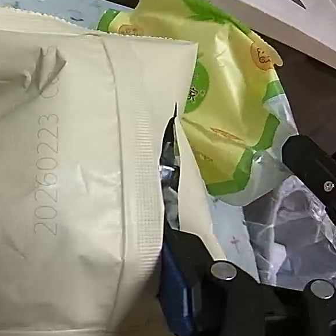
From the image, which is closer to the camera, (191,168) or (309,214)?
(191,168)

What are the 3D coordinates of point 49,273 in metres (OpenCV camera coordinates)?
(-0.028, 0.027, 0.084)

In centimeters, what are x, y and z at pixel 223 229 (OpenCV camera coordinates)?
(5.4, 5.7, 32.9)

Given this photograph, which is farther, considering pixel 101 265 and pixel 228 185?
pixel 228 185

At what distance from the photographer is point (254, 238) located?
0.36 metres

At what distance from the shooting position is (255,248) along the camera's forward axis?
0.35 m

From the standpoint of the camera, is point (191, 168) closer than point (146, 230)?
No

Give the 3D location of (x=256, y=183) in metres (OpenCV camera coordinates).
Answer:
(0.053, 0.010, 0.209)

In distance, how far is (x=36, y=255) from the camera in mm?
84

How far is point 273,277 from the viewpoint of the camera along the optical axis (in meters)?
0.33

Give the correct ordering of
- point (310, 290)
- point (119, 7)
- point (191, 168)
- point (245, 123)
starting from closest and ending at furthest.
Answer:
1. point (310, 290)
2. point (191, 168)
3. point (245, 123)
4. point (119, 7)

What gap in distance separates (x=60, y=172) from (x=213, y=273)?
1.88 inches

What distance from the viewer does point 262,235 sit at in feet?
1.16

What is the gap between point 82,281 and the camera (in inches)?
3.43

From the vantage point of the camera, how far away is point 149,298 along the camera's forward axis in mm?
96

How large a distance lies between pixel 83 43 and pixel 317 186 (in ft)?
0.44

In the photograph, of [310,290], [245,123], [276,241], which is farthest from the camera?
[276,241]

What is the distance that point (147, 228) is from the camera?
3.77 inches

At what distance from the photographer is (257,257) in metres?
0.35

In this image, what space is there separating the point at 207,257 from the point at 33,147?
0.184 ft

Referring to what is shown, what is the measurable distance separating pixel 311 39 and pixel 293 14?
0.06 m

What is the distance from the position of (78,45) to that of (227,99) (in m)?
0.11
